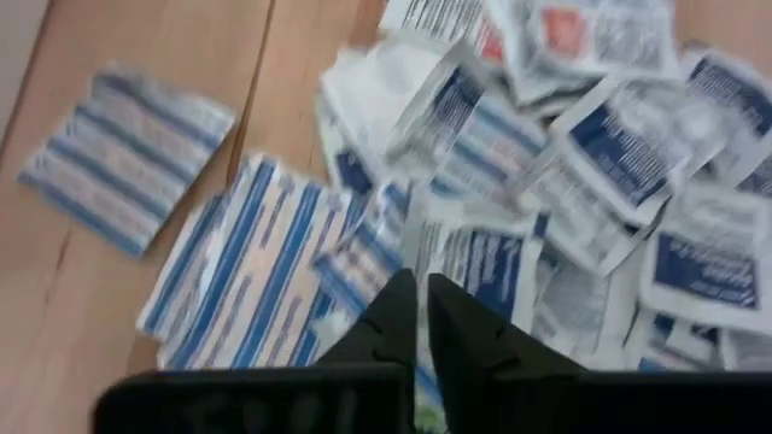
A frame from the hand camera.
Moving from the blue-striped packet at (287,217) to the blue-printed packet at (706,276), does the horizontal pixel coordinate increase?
yes
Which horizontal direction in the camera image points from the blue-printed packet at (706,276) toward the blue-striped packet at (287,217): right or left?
left
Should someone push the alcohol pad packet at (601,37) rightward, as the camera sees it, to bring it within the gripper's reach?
no
